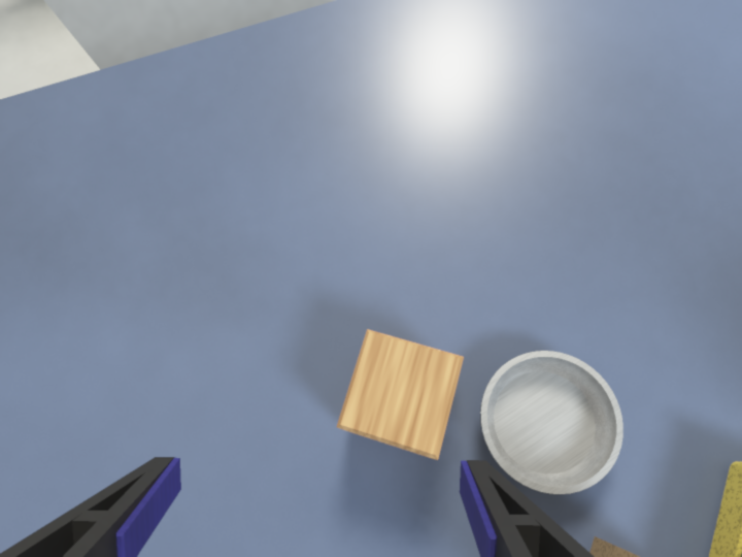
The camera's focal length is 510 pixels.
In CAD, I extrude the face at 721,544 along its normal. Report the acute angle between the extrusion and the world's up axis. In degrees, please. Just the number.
90
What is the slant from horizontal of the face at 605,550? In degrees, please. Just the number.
90
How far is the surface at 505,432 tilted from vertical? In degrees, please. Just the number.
90
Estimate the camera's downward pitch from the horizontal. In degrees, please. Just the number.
71
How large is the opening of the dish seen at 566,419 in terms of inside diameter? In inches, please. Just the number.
2.0
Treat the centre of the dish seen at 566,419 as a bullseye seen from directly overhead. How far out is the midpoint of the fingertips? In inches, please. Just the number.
3.2
